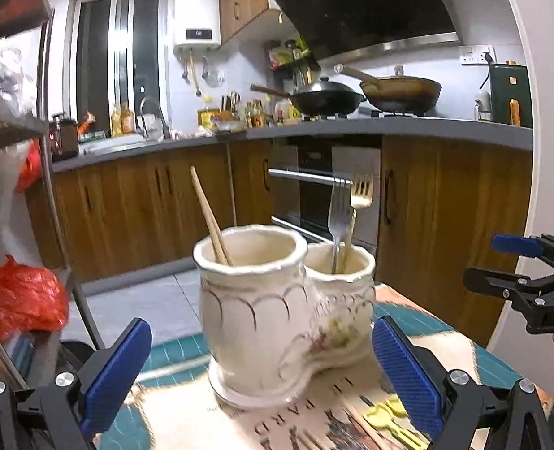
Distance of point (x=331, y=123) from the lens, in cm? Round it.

The camera is 81 cm from point (x=331, y=123).

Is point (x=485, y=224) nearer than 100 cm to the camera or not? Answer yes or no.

Yes.

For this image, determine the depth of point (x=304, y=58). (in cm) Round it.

148 cm from the camera.

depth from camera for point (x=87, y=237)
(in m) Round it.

It's 1.25 m away.

